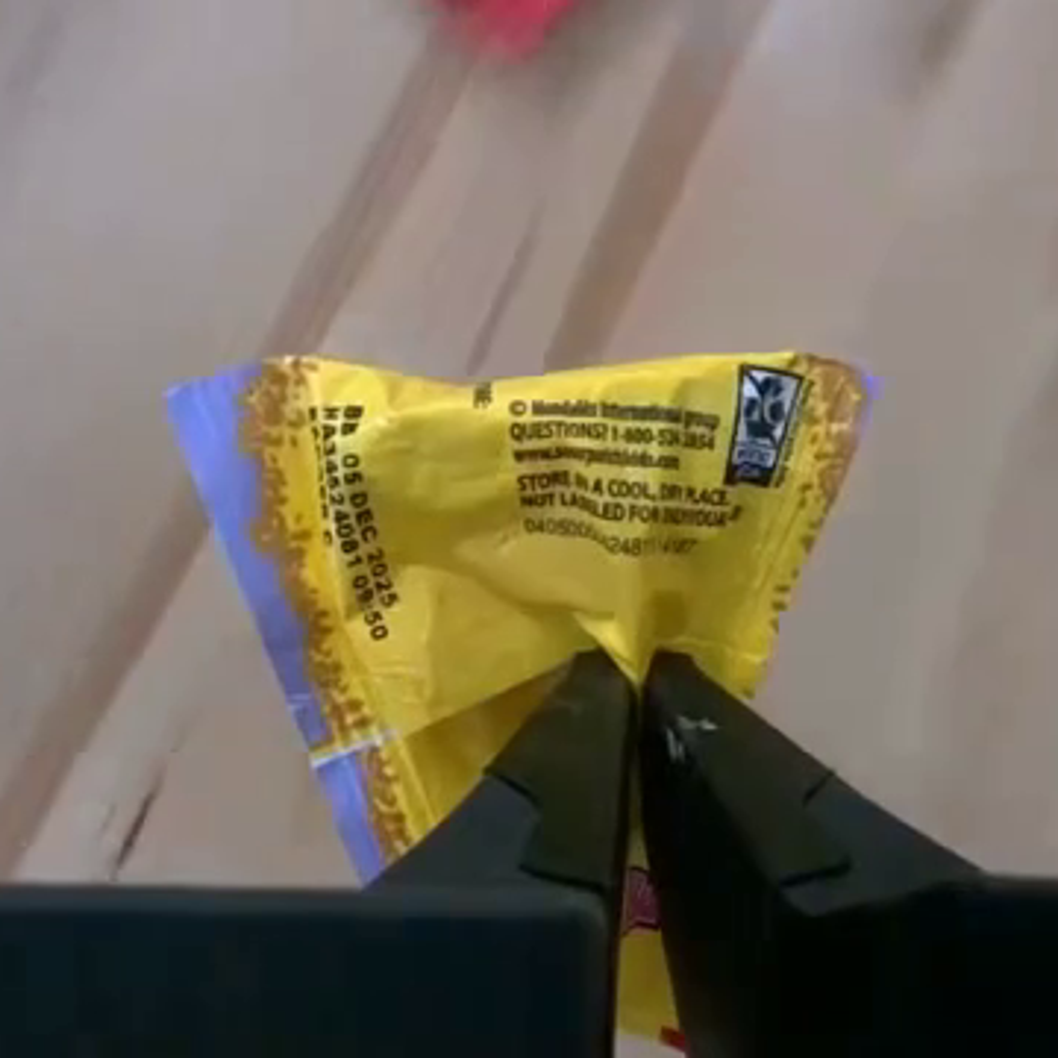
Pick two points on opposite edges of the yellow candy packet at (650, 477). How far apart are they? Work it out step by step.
Physical size ≈ 6.9 cm
Endpoints: (262, 637), (866, 389)
Size in pixels = √((866 − 262)² + (637 − 389)²) = 653 px
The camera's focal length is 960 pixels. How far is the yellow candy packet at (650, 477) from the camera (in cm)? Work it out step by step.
Depth = focal length × physical size ÷ size in pixels = 960 × 6.9 ÷ 653 = 10.1 cm
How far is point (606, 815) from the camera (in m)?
0.07
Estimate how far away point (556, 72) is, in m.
0.18
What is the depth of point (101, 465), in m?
0.15
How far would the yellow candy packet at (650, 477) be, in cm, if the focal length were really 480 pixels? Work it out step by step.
Depth = focal length × physical size ÷ size in pixels = 480 × 6.9 ÷ 653 = 5.1 cm
